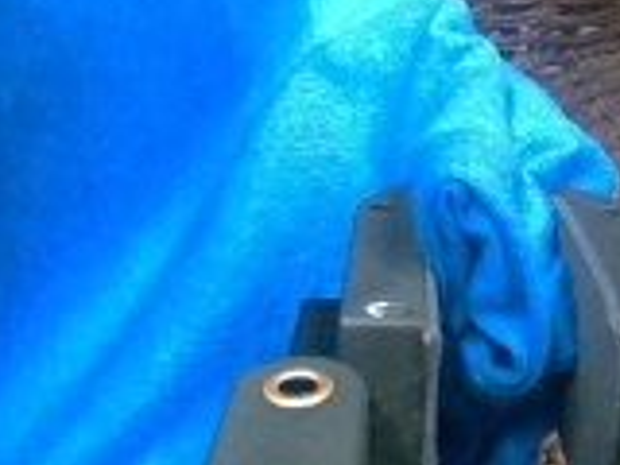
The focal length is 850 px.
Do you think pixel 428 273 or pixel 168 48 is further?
pixel 168 48

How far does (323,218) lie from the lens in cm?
11.4

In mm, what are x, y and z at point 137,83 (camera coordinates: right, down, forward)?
(-21, -19, 109)

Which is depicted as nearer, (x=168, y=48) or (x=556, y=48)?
(x=168, y=48)

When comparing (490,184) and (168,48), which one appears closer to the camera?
(490,184)

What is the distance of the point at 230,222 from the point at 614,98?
0.240m

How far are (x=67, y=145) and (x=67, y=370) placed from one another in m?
0.026

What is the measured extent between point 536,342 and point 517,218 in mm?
13

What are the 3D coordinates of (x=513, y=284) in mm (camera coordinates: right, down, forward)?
(21, 5, 84)

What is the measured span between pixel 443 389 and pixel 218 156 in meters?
0.049

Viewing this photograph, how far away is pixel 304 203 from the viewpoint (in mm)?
115

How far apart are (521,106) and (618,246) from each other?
0.101 feet

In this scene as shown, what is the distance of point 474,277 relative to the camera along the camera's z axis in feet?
0.283

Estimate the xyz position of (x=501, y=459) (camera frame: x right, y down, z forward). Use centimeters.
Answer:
(2.0, 2.4, 8.9)

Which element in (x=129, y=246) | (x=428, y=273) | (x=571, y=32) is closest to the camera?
(x=428, y=273)

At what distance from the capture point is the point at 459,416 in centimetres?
8.9

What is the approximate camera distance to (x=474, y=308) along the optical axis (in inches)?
3.36

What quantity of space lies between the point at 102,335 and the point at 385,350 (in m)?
0.041

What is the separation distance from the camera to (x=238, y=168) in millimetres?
118

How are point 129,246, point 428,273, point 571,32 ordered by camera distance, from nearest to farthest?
1. point 428,273
2. point 129,246
3. point 571,32

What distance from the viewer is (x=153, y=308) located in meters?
0.105

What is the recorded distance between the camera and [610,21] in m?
0.312

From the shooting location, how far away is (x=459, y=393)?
0.088 m
